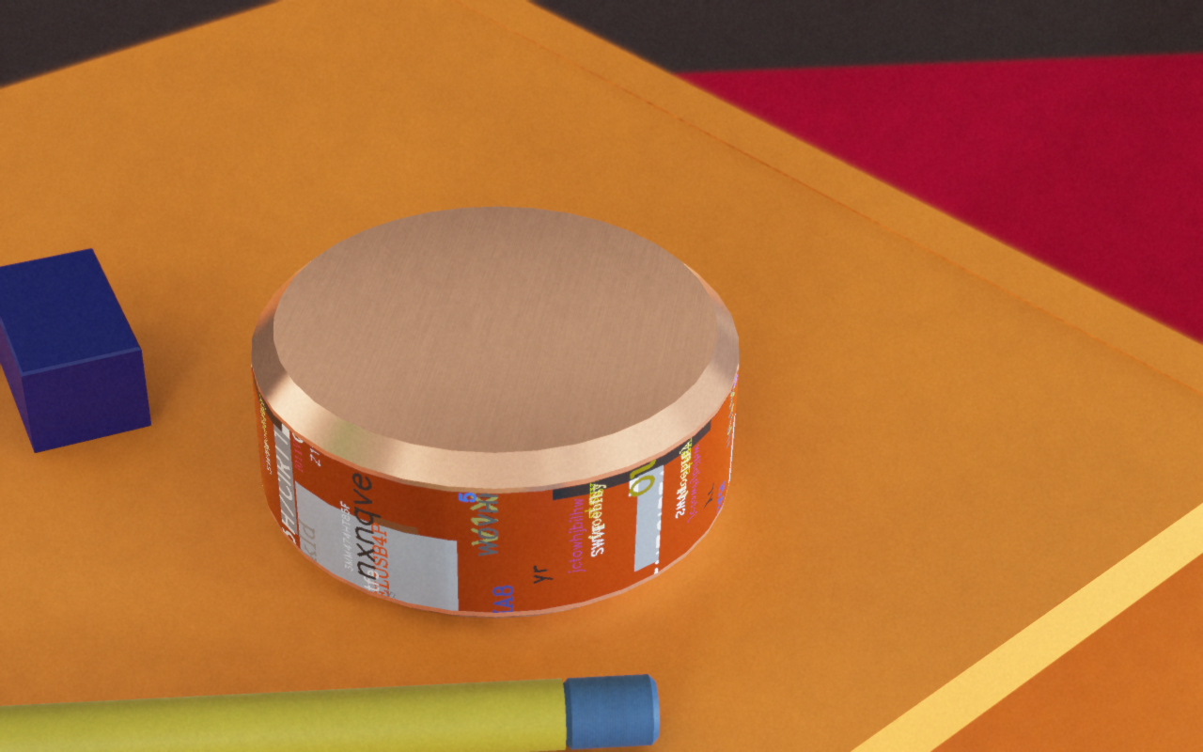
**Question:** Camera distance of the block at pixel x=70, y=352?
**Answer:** I'd say 35.9 cm.

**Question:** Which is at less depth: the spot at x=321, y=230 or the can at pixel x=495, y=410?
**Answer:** It's the can at pixel x=495, y=410.

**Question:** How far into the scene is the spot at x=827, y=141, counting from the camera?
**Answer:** It's roughly 275.4 cm from the lens.

